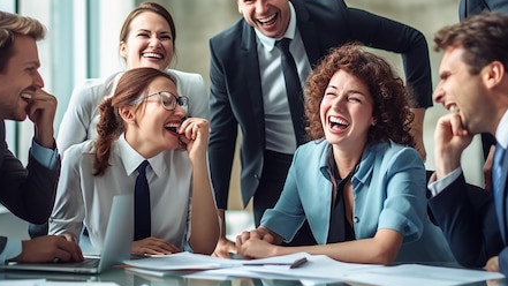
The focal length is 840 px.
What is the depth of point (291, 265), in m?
2.10
